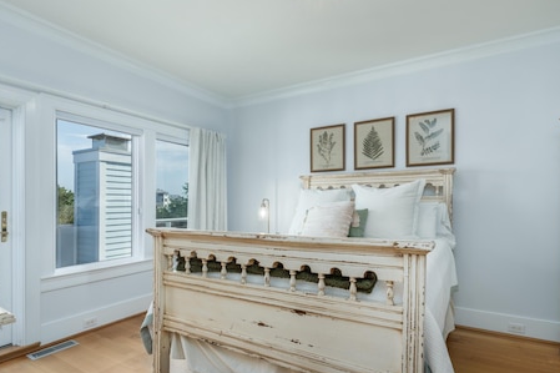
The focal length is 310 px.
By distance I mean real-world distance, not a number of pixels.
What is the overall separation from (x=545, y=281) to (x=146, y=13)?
367 centimetres

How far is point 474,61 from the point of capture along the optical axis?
9.03 feet

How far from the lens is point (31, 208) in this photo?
7.99 feet

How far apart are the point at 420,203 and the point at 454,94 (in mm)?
1079

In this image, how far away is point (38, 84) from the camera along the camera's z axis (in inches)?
97.0

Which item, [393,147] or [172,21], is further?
[393,147]

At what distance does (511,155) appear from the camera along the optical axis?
8.46 feet

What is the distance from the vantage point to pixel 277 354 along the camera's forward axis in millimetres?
1407

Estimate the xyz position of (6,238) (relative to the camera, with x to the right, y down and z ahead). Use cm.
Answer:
(-199, 39, 236)

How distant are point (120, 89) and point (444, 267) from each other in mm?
3106

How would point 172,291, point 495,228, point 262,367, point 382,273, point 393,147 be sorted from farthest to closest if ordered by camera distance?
point 393,147
point 495,228
point 172,291
point 262,367
point 382,273

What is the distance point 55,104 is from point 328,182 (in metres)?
2.52

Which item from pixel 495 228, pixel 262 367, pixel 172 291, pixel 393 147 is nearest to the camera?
pixel 262 367

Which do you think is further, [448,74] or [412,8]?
[448,74]

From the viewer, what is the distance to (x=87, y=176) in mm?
2921

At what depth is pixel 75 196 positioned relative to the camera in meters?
2.83

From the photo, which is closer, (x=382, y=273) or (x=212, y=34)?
(x=382, y=273)

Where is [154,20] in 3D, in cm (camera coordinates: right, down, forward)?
(-94, -124, 243)

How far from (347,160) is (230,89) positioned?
65.5 inches

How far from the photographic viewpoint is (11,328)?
2336 millimetres

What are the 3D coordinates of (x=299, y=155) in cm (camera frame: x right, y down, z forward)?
(24, -36, 369)

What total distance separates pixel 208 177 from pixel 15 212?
184 centimetres

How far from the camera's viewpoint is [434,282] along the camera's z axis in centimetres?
157
